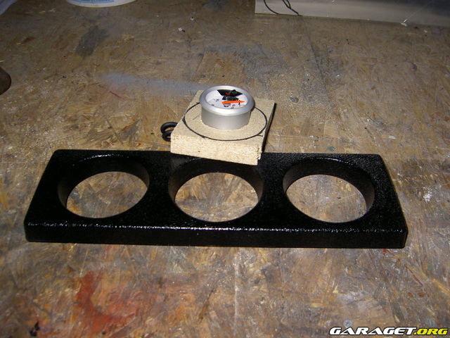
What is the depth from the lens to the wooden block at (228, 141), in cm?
50.8
